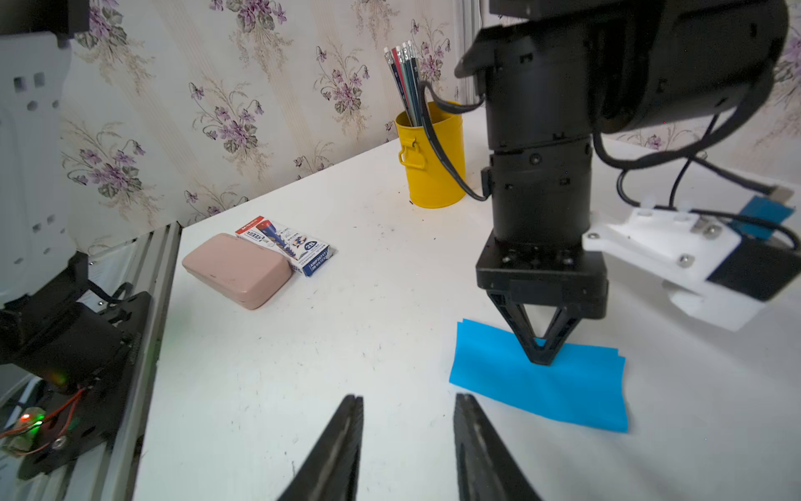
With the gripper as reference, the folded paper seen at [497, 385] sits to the right.
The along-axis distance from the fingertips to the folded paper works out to 9.3 cm.
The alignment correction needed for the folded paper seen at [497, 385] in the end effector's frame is 7.4 cm to the right and 10.4 cm down.
